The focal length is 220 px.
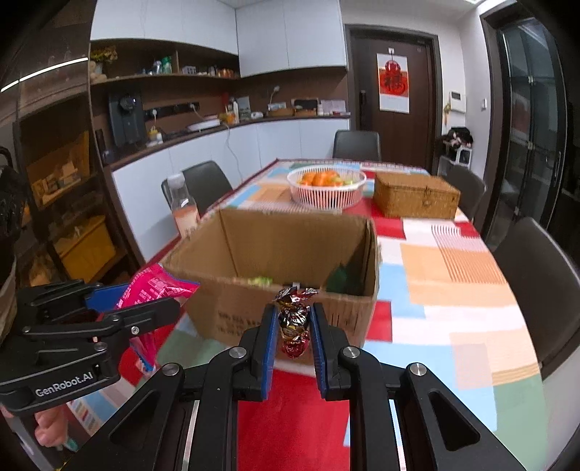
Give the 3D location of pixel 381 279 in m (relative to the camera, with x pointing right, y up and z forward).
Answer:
(0.165, -0.056, 0.392)

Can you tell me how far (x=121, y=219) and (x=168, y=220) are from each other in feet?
0.947

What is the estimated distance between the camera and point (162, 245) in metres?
1.092

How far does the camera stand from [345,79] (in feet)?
5.513

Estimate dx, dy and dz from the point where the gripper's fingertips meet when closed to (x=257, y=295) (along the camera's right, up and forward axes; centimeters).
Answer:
(-3.3, -0.4, 6.5)

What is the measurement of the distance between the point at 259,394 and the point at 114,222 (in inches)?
50.00

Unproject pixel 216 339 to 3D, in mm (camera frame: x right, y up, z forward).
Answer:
(-111, -130, 293)

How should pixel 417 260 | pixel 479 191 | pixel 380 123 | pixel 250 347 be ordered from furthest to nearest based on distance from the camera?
pixel 380 123, pixel 479 191, pixel 417 260, pixel 250 347

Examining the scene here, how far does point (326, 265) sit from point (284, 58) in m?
2.077

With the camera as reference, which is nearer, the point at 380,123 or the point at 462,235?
the point at 462,235

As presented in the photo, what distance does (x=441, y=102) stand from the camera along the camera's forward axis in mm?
1498

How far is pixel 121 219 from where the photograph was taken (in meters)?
0.861

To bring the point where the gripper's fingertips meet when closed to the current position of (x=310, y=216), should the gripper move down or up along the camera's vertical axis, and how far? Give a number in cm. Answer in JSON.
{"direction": "up", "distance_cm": 8.1}

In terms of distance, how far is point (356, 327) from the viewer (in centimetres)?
18.7

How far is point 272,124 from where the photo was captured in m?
1.887

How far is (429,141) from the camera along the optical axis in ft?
6.240

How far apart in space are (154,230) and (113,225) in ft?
0.836

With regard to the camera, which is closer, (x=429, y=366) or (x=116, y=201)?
(x=429, y=366)

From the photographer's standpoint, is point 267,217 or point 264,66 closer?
point 267,217

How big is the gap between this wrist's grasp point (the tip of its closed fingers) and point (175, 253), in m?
0.189

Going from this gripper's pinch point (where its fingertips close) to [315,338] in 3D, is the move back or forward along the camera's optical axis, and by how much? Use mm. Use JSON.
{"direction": "back", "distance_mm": 43}

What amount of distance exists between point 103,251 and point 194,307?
3.422 feet

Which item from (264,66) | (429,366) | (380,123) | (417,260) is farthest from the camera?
(380,123)

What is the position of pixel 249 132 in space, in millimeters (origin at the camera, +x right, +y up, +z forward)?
(-401, 1068, 1807)

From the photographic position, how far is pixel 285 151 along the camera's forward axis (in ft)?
6.609

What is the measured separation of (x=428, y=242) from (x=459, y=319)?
23.4 centimetres

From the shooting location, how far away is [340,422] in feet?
0.652
